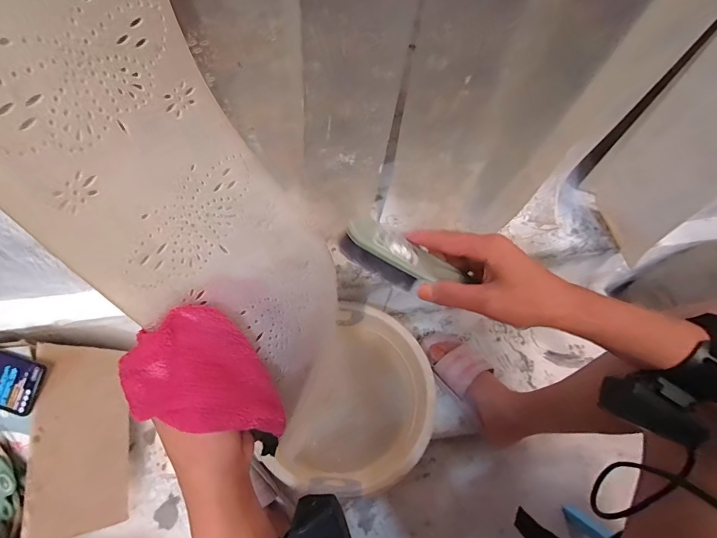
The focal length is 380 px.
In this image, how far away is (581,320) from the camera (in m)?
0.307

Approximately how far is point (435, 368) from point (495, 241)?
473mm

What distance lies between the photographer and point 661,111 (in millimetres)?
640

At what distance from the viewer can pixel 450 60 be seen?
18.54 inches

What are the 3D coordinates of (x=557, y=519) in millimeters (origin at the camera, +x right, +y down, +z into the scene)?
(355, 454, 705)

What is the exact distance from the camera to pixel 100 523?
0.486 meters

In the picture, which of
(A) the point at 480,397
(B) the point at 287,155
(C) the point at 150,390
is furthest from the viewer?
(A) the point at 480,397

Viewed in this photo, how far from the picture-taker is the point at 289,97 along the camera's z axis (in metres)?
0.480

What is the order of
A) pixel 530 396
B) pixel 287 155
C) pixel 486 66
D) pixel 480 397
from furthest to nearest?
pixel 480 397 > pixel 530 396 > pixel 287 155 > pixel 486 66

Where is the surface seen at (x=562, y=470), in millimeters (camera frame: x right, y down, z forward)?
(401, 403, 780)

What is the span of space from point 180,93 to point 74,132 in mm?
70

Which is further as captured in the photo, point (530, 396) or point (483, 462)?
point (483, 462)

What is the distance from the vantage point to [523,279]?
0.314m

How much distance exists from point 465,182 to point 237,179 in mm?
471

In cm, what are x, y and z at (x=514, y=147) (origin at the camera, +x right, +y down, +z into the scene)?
(22.7, -17.8, 59.3)

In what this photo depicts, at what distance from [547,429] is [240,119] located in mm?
657

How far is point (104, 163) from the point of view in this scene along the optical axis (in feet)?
0.619

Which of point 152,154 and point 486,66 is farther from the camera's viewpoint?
point 486,66

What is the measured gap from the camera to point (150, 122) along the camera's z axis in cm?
20.9

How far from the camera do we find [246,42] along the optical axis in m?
0.393

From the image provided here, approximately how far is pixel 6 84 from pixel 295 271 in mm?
187

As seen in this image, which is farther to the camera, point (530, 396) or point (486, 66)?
point (530, 396)

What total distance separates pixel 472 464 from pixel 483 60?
0.692 metres
